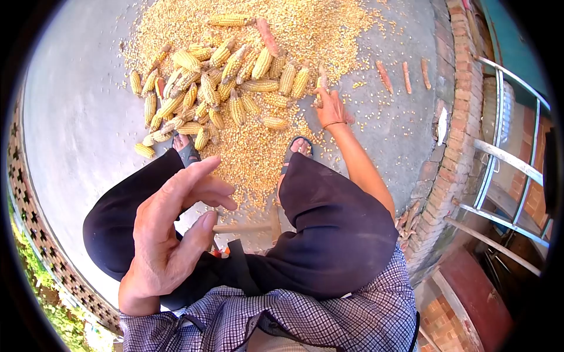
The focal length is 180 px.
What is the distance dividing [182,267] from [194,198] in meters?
0.064

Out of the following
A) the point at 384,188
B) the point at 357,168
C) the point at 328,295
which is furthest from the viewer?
the point at 357,168

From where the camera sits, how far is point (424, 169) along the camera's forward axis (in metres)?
0.740

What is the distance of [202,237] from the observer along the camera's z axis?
0.406ft

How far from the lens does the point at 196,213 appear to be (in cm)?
68.6

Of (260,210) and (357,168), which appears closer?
(357,168)

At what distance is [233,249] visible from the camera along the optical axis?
0.367m

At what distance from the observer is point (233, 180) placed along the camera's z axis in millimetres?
641

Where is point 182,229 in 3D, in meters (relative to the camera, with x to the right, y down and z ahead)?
(-0.470, 0.258, 0.729)

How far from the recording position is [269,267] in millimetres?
331

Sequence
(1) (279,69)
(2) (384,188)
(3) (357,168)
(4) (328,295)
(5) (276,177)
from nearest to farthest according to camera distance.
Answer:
(4) (328,295) < (2) (384,188) < (3) (357,168) < (1) (279,69) < (5) (276,177)

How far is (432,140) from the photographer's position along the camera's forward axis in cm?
65.8

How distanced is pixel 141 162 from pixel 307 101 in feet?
2.239

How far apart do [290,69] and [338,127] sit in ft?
0.729

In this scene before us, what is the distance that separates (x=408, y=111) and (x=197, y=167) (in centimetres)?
79.8

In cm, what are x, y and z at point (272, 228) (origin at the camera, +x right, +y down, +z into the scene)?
(-3.3, 18.1, 58.3)

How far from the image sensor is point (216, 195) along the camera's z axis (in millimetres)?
160

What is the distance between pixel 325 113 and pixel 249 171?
0.329 metres

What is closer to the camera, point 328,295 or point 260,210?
point 328,295

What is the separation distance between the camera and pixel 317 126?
0.591m

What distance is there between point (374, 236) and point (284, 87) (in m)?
0.471

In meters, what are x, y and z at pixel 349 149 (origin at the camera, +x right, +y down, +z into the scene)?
(0.158, -0.058, 0.406)
